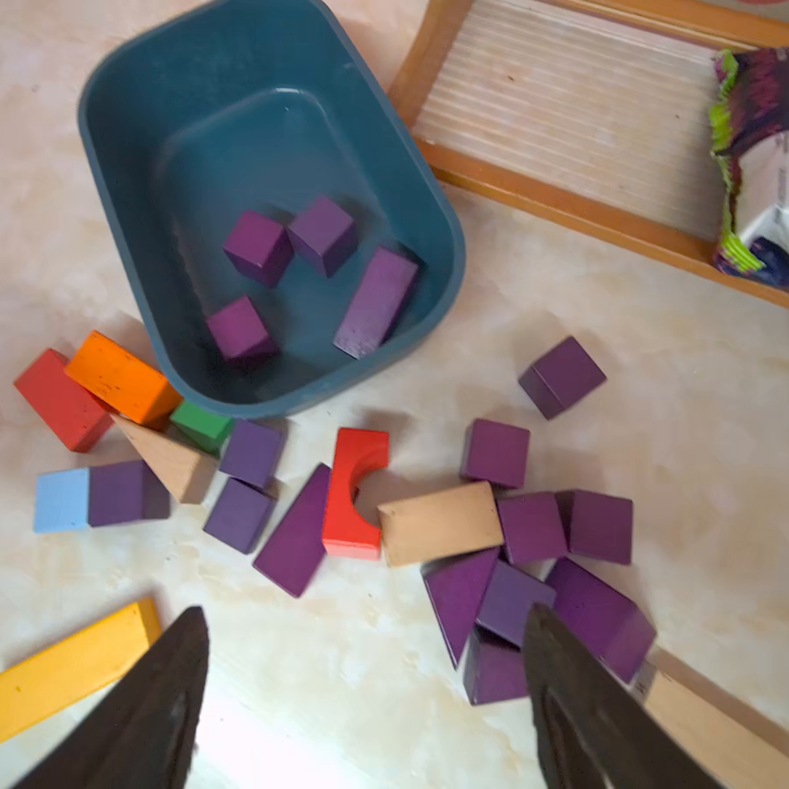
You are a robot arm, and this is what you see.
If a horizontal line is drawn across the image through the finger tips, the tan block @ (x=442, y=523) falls above it.
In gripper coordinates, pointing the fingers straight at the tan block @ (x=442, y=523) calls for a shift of 4.0cm right and 7.2cm down.
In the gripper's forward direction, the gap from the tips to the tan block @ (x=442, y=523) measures 10.9cm.
